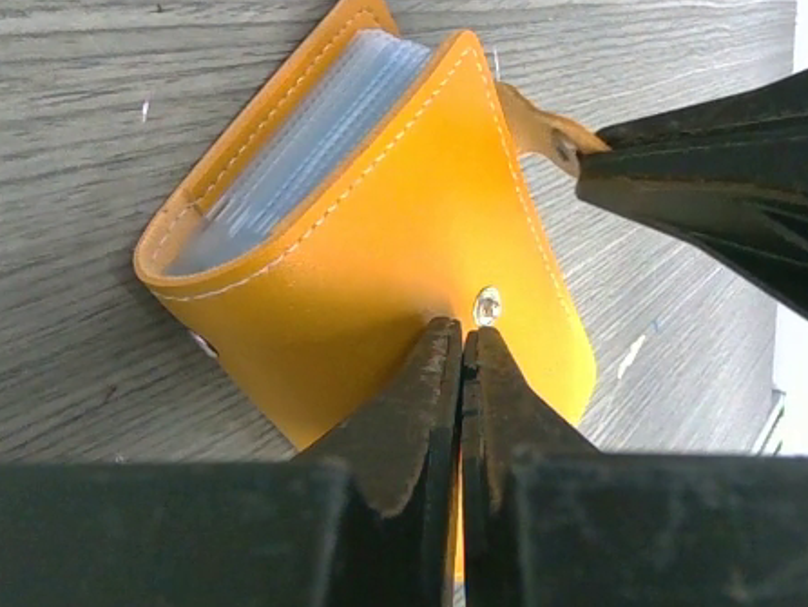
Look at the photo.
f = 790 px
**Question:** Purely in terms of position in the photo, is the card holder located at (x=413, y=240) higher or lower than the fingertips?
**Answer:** higher

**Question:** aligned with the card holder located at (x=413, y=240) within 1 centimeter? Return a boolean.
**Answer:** false

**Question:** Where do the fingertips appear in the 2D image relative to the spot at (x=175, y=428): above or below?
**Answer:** above

